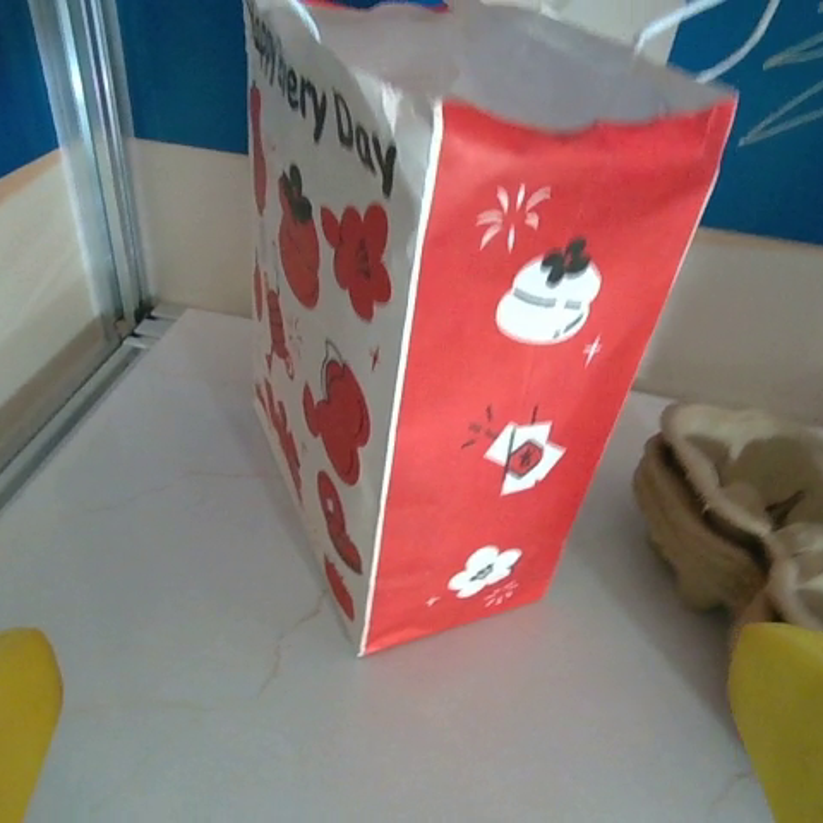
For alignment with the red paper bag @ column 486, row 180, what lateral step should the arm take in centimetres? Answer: 2.7 to the right
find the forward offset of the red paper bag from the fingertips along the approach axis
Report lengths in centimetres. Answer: 12.8
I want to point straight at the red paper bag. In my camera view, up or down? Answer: up
